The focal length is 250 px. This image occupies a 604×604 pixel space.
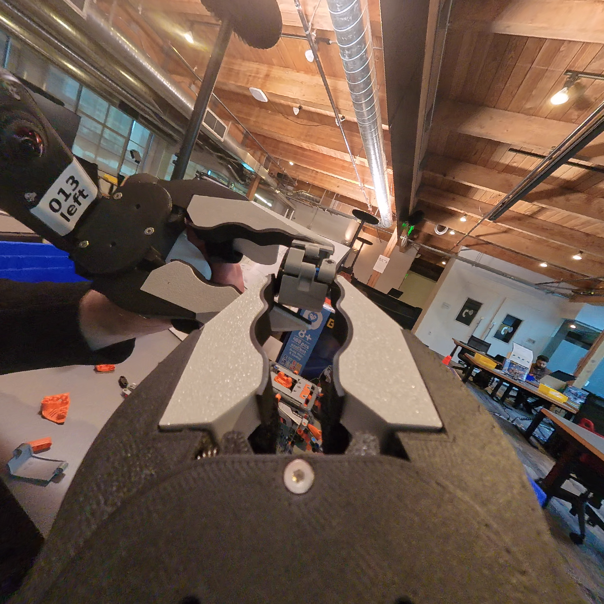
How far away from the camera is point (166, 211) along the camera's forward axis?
0.17 m

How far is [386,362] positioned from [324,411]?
384 millimetres

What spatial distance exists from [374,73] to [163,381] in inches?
121.60

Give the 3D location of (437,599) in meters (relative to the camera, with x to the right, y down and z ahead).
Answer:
(0.020, 0.043, 0.036)

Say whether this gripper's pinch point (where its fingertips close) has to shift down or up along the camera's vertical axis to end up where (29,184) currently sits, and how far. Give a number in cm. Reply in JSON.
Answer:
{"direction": "up", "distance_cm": 4.2}

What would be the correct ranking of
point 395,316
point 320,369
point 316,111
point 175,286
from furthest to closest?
point 316,111, point 395,316, point 320,369, point 175,286

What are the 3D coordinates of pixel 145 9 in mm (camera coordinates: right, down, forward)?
(-2204, -4105, 3561)

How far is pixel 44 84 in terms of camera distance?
15.182ft

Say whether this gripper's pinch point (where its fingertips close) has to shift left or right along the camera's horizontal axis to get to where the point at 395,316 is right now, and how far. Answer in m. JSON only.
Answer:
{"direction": "right", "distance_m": 0.537}

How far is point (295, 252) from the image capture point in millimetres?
132

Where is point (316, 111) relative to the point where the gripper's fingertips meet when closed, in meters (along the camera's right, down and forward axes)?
(0.267, -3.399, 4.390)

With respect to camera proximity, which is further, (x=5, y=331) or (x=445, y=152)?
(x=445, y=152)

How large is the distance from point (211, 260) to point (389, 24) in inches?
81.10

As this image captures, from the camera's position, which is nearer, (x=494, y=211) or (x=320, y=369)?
(x=320, y=369)

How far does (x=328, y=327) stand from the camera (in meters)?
0.52

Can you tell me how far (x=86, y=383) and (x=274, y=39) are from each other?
1.52 meters

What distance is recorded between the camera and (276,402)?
0.35 meters

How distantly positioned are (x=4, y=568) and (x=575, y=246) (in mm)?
6796

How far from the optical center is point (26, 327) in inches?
8.36

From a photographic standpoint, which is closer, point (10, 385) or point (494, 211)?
point (10, 385)

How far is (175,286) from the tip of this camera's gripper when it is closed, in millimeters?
75

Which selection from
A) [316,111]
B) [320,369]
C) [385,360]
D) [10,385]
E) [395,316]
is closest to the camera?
[385,360]

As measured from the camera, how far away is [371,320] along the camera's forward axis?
0.10 metres

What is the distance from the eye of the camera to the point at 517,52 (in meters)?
2.26

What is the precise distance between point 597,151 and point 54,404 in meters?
4.38

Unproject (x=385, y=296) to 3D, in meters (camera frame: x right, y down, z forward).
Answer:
(0.488, -0.030, 1.486)

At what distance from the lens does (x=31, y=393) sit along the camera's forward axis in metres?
0.33
